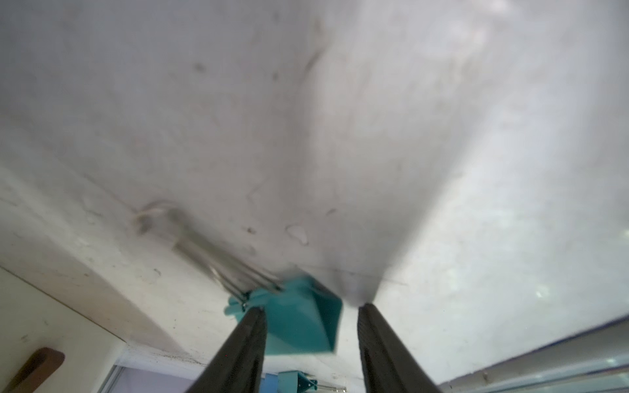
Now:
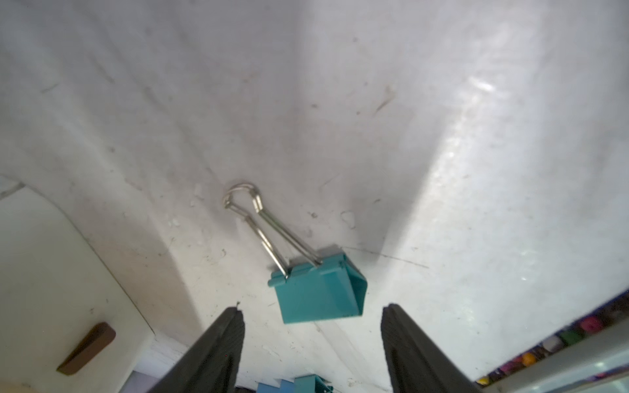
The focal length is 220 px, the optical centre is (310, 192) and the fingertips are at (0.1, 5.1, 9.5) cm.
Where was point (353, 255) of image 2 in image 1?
[317, 274]
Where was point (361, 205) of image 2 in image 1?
[310, 217]
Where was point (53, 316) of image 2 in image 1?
out of view
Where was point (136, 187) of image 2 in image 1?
[8, 203]
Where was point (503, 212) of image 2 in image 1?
[511, 221]
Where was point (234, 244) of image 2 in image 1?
[166, 264]
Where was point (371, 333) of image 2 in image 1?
[347, 341]
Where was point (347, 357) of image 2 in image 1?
[327, 359]
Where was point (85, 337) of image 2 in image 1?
[25, 366]
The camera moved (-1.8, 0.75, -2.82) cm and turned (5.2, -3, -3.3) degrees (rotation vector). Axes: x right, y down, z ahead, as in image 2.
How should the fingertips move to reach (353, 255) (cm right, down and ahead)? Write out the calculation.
Same point in image 1: (317, 274)
Lens distortion: small
With the camera's turn undone = (317, 274) rotated by (-5.2, 3, 3.3) degrees = (324, 298)
Shift in y = 298 - 255 = 43 px
Pixels from centre = 298 - 192 = 106 px
Depth = (focal length * move down - pixels from centre * move ahead) / shift = (220 * 0.75 - 106 * (-2.82)) / 43 = (165 - (-298.92)) / 43 = 463.92 / 43 = 10.8 cm
Right of the camera: about 2.1 cm
Down from the camera: about 2.9 cm
Offset = (right, down, depth) - fingertips = (2.1, 2.9, 10.8) - (0.1, 5.1, 9.5) = (2.0, -2.2, 1.3) cm
Would closing now pinch that exact spot? no
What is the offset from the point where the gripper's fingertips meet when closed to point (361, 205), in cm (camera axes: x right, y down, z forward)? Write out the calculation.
Same point in image 1: (310, 217)
Lens distortion: small
With the camera's turn undone = (310, 217) rotated by (-5.2, 3, 3.3) degrees = (320, 238)
Shift in x = 320 - 361 = -41 px
Pixels from centre = 320 - 310 = 10 px
Depth = (focal length * move right - pixels from centre * move ahead) / shift = (220 * (-1.8) - 10 * (-2.82)) / (-41) = (-396 - (-28.2)) / (-41) = -367.8 / (-41) = 9.0 cm
Right of the camera = (x - centre x) * depth / focal length = (361 - 310) * 9.0 / 220 = 2.1 cm
Down from the camera = (y - centre y) * depth / focal length = (205 - 192) * 9.0 / 220 = 0.5 cm
Offset = (right, down, depth) - fingertips = (2.1, 0.5, 9.0) - (0.1, 5.1, 9.5) = (2.0, -4.6, -0.5) cm
Would closing now pinch that exact spot? no
